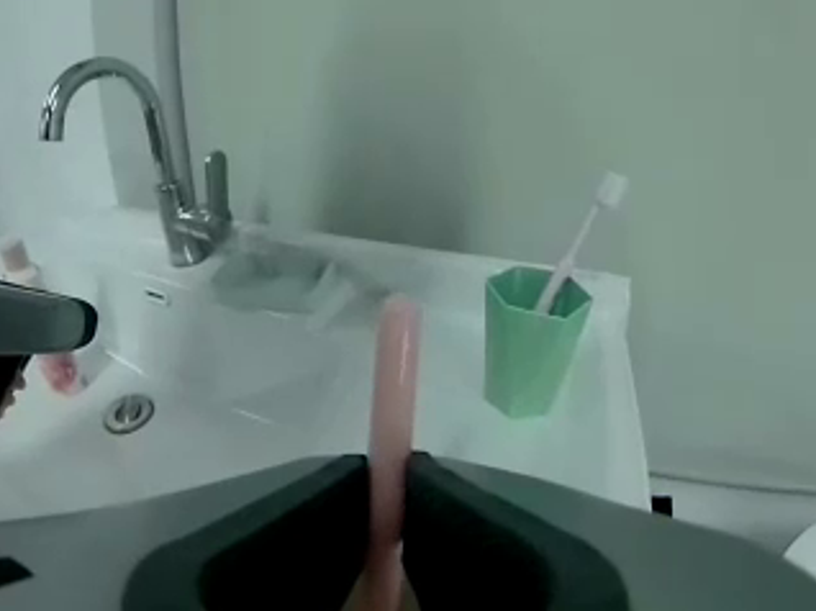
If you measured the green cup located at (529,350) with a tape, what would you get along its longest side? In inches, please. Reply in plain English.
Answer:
From one end to the other, the green cup located at (529,350) is roughly 4.0 inches.
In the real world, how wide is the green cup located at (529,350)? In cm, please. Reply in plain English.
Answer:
The physical width of the green cup located at (529,350) comes out to 5.8 centimetres.
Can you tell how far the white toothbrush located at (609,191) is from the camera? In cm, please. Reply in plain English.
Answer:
The z-distance from the camera to the white toothbrush located at (609,191) is 23.9 centimetres.
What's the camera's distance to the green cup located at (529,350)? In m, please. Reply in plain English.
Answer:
The estimated depth of the green cup located at (529,350) from the camera is 0.234 metres.
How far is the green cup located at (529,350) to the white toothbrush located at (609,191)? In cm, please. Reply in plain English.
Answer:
The real-world distance between the green cup located at (529,350) and the white toothbrush located at (609,191) is approximately 12.0 centimetres.
